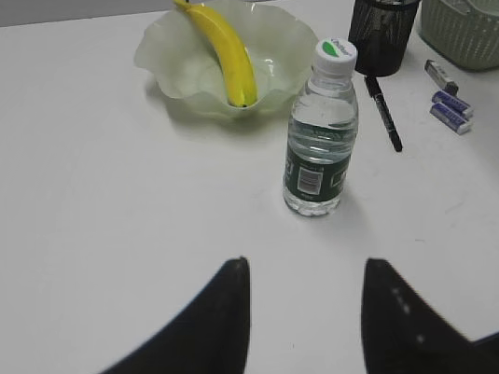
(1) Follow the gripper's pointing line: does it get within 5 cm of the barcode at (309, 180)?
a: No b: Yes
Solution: a
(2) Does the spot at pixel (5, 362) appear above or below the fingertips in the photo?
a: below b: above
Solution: a
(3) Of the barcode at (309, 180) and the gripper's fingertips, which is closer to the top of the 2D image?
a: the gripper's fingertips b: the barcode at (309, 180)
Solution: b
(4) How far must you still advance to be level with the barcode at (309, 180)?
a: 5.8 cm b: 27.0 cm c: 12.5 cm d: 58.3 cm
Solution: b
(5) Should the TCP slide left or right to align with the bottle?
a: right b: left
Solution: a
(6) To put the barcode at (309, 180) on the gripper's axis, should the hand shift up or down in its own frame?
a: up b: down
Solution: b
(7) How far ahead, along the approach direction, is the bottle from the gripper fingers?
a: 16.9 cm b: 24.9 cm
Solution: b
